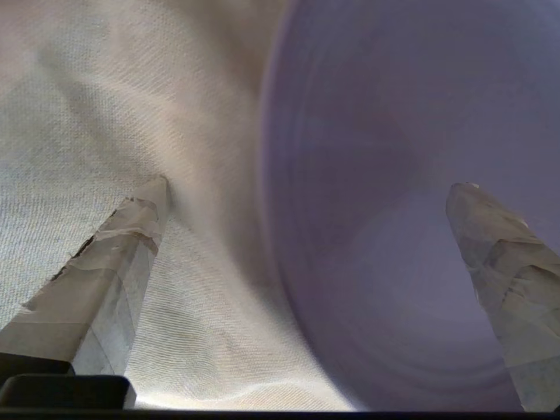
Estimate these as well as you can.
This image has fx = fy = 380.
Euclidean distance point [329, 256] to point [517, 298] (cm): 6.8
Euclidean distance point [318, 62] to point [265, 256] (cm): 7.1
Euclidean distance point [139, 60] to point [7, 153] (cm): 4.8
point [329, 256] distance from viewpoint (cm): 14.4
